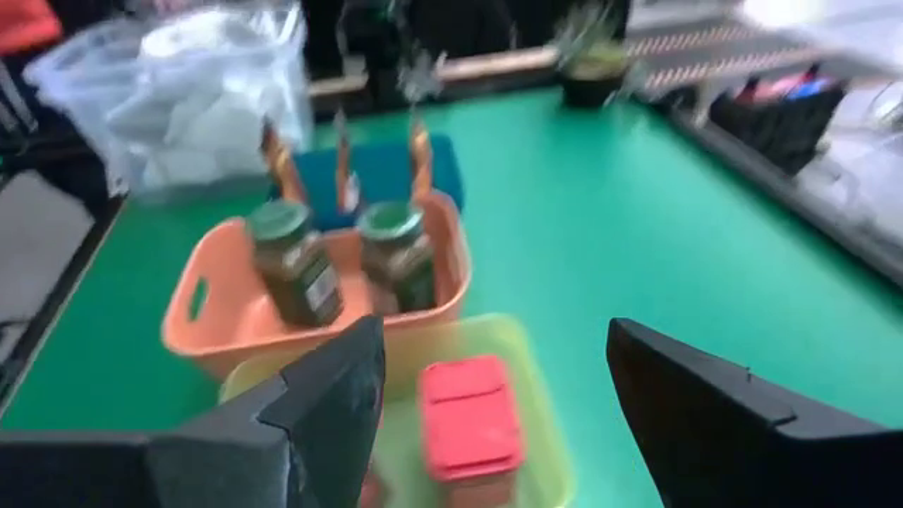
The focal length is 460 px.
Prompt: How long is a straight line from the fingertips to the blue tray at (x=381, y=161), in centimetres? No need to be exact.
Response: 42

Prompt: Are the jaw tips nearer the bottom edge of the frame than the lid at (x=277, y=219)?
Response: yes

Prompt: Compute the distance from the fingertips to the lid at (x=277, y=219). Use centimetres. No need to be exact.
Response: 27

